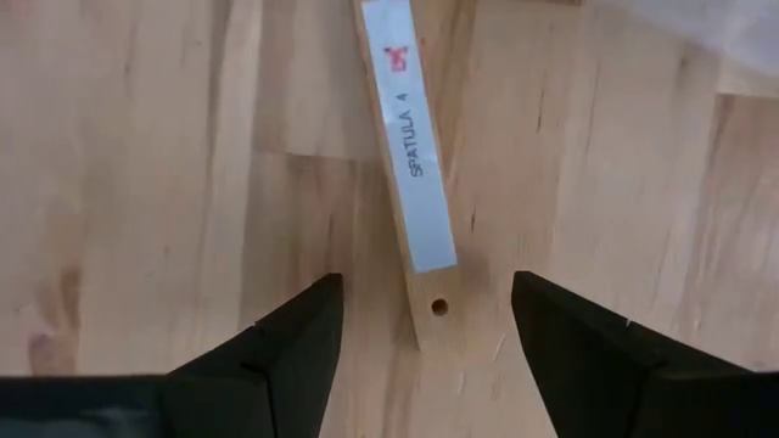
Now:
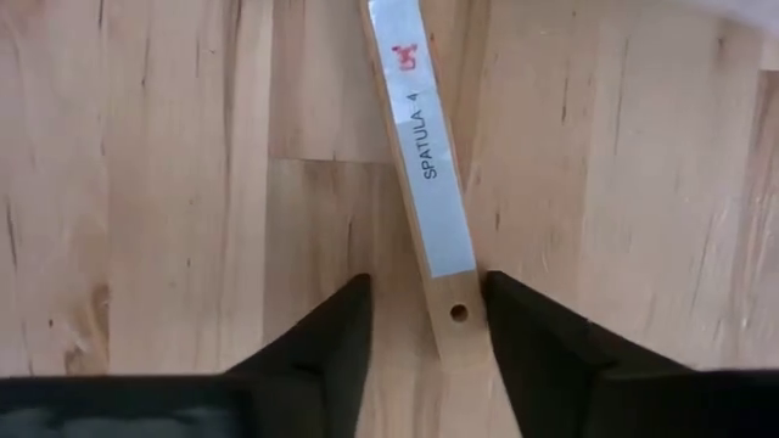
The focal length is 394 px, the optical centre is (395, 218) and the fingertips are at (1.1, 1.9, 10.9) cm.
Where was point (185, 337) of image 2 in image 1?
[159, 327]
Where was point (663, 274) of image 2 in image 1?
[622, 277]
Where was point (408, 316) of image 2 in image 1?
[385, 312]
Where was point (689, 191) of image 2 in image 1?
[647, 203]
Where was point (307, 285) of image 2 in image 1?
[286, 279]
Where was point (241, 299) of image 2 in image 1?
[218, 292]
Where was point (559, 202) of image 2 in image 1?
[531, 207]
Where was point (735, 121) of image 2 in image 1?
[694, 139]
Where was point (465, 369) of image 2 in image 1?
[443, 362]
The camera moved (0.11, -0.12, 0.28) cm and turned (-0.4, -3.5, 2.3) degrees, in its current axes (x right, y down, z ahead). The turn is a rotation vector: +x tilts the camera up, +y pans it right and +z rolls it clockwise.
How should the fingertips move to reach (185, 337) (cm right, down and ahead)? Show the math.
Same point in image 1: (159, 327)
Lens distortion: small
With the camera's turn undone = (159, 327) rotated by (0.4, 3.5, -2.3) degrees = (195, 329)
Disparity in x = 195 − 185 = 10 px
Pixels from centre = 195 − 395 = -200 px
Depth = (focal length × move right − pixels from centre × move ahead) ÷ disparity = (394 × 0.11 − (-200) × 0.28) ÷ 10 = (43.34 − (-56)) ÷ 10 = 99.34 ÷ 10 = 9.9 cm
Right of the camera = (x − centre x) × depth ÷ focal length = (185 − 395) × 9.9 ÷ 394 = -5.3 cm
Down from the camera = (y − centre y) × depth ÷ focal length = (337 − 218) × 9.9 ÷ 394 = 3.0 cm
Offset = (right, down, depth) − fingertips = (-5.3, 3.0, 9.9) − (1.1, 1.9, 10.9) = (-6.4, 1.1, -1.0) cm
If I closed now, would that point be between the fingertips? no
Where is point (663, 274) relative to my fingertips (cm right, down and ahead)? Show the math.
Same point in image 1: (622, 277)
Lens distortion: small
With the camera's turn undone = (622, 277) rotated by (0.4, 3.5, -2.3) degrees = (657, 266)
Disparity in y = 266 − 274 = -8 px, too small to triangulate
Estimated depth ≈ 10.3 cm
Right of the camera = (x − centre x) × depth ÷ focal length = (663 − 395) × 10.3 ÷ 394 = 7.0 cm
Down from the camera = (y − centre y) × depth ÷ focal length = (274 − 218) × 10.3 ÷ 394 = 1.5 cm
Offset = (right, down, depth) − fingertips = (7.0, 1.5, 10.3) − (1.1, 1.9, 10.9) = (5.9, -0.4, -0.6) cm
If I closed now, would that point be between the fingertips? no
